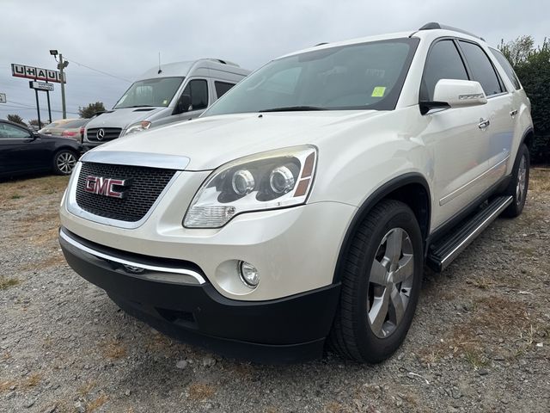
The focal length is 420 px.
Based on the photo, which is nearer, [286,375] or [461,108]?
[286,375]

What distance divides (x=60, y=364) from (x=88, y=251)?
74 centimetres

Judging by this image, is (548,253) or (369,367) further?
(548,253)

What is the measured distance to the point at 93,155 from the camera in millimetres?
2232

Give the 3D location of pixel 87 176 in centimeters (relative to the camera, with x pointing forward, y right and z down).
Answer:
(219, -99, -16)

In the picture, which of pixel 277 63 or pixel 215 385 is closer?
pixel 215 385

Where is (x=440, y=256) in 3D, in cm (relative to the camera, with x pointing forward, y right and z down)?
(257, 102, 31)

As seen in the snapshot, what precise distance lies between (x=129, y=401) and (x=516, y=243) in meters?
3.50

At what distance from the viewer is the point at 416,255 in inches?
89.7

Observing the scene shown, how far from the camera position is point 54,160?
931cm

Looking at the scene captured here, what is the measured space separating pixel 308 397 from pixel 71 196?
1647mm

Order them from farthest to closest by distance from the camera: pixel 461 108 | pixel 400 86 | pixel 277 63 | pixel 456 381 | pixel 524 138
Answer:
pixel 524 138, pixel 277 63, pixel 461 108, pixel 400 86, pixel 456 381

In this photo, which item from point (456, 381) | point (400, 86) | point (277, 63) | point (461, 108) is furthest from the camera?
point (277, 63)

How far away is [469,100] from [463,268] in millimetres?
1463

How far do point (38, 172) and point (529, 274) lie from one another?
9.51 m

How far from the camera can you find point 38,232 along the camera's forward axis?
193 inches

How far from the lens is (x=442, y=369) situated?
2.11 meters

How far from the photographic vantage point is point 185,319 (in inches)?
71.6

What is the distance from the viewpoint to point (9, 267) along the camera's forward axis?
3768mm

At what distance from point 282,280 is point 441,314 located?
151 cm

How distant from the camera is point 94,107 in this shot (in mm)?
45312

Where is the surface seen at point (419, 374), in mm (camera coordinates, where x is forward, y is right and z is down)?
(2074, 722, 837)

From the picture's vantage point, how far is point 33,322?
2748 millimetres
